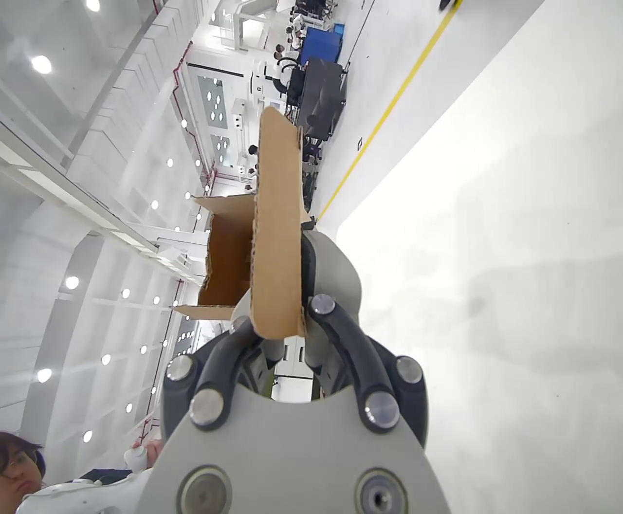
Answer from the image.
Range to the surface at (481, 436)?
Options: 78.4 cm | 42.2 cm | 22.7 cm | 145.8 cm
22.7 cm
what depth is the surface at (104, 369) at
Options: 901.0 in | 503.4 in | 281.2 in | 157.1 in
157.1 in
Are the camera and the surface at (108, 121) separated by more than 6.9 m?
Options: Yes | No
No
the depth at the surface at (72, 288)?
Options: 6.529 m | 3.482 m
3.482 m
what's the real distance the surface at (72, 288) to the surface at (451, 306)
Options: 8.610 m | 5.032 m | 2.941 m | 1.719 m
5.032 m
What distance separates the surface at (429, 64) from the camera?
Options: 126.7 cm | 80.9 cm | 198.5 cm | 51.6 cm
126.7 cm
